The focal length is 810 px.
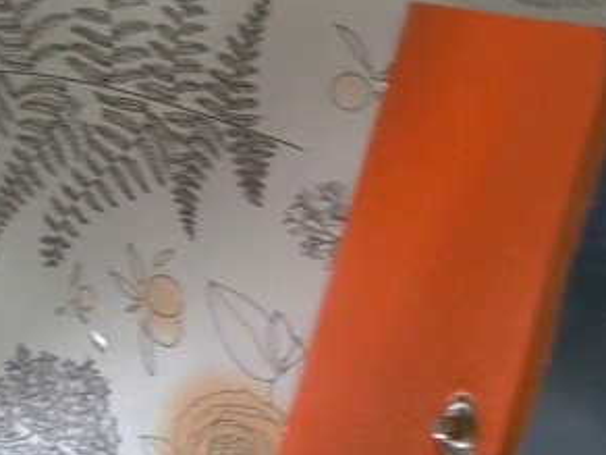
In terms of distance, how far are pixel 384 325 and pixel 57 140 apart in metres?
0.103

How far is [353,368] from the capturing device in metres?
0.151

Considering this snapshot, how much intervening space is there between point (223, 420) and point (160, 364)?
0.067 feet

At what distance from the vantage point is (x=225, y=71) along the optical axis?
0.180 meters

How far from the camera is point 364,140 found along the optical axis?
0.169 metres

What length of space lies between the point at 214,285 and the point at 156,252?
1.7cm

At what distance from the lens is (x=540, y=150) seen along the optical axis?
0.122m

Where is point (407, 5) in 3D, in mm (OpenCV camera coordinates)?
(20, -44, 161)

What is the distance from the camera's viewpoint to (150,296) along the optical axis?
19.6cm

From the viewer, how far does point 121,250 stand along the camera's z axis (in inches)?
7.78

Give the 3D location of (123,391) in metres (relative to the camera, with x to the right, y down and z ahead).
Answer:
(-0.046, 0.041, 0.203)

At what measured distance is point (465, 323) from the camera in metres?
0.129

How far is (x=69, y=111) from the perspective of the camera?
0.199 m

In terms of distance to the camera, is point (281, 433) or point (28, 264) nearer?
point (281, 433)

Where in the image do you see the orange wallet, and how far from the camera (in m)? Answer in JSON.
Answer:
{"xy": [499, 256], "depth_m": 0.126}

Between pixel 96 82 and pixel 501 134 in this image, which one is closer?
pixel 501 134

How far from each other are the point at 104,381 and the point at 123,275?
29mm

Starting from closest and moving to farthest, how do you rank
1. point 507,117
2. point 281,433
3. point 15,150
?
1. point 507,117
2. point 281,433
3. point 15,150
